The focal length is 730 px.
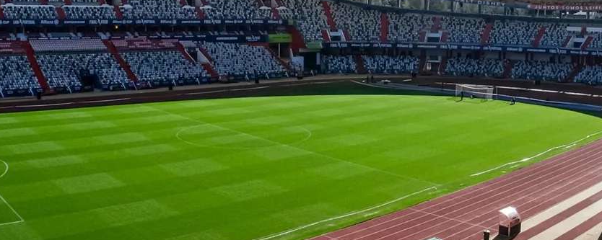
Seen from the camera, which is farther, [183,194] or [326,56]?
[326,56]

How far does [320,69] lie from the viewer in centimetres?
7230

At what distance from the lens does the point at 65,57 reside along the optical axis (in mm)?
59792

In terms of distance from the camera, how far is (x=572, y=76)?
64.9m

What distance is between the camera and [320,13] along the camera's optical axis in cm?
7535

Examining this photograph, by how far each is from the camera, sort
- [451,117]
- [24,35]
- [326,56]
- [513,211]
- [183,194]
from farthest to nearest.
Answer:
[326,56]
[24,35]
[451,117]
[183,194]
[513,211]

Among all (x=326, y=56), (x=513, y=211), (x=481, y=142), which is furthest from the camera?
(x=326, y=56)

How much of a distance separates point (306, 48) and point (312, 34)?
193cm

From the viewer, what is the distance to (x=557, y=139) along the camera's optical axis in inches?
1442

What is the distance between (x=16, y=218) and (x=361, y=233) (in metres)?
10.7

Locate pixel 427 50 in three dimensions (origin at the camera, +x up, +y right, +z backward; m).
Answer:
(7.26, 13.11, -75.09)

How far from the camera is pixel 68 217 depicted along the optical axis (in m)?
25.1

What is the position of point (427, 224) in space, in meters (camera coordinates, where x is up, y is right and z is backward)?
(-3.37, 4.07, -23.35)

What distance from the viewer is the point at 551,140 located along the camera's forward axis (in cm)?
3631

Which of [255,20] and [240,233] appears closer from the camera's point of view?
[240,233]

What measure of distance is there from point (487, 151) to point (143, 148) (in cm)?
1580

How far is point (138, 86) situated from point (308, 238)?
39.2 m

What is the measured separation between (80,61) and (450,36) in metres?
35.1

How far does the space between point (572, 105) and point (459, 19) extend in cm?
2870

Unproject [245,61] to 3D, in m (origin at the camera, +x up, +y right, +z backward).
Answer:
(5.15, -4.55, -66.67)

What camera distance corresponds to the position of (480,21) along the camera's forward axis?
75470 mm

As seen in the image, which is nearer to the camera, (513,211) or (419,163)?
(513,211)

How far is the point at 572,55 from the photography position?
67.1 metres
